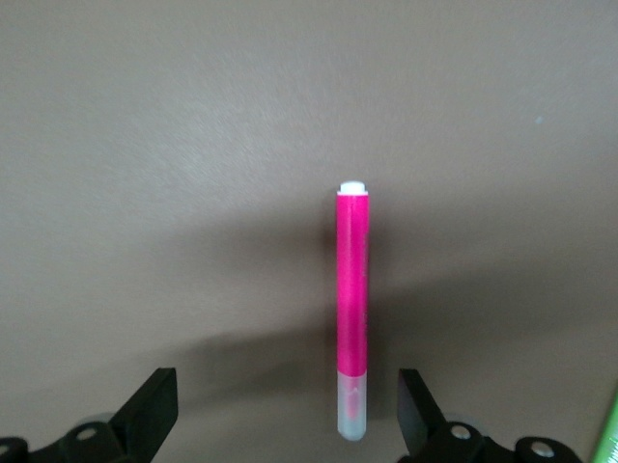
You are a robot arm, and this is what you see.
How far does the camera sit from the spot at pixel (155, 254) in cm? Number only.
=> 18.4
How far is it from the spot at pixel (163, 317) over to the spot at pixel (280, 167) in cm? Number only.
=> 9.6
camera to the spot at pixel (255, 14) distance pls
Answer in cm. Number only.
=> 17.0
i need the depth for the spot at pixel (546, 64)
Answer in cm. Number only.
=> 18.2
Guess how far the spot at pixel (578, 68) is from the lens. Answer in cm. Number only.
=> 18.4
